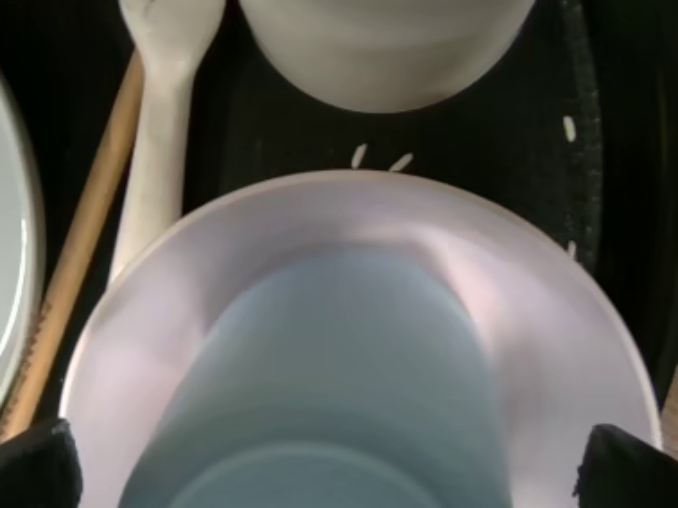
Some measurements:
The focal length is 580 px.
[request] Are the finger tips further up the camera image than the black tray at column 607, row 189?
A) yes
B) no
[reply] B
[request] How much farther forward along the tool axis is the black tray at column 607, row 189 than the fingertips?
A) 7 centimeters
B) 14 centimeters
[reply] A
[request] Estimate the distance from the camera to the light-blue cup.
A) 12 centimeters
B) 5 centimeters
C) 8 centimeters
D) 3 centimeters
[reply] C
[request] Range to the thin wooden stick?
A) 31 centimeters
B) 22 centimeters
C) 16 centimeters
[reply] C
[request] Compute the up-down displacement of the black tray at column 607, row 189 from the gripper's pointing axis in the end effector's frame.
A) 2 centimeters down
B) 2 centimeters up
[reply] B
